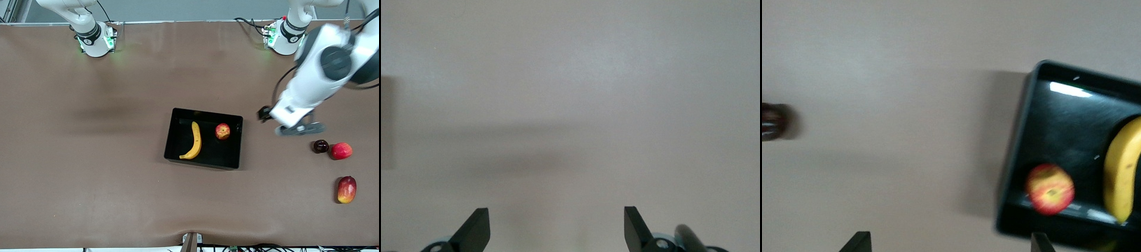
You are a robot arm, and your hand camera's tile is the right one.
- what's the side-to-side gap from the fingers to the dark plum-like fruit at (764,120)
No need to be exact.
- 30 cm to the left
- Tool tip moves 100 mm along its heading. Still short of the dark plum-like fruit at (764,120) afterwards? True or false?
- True
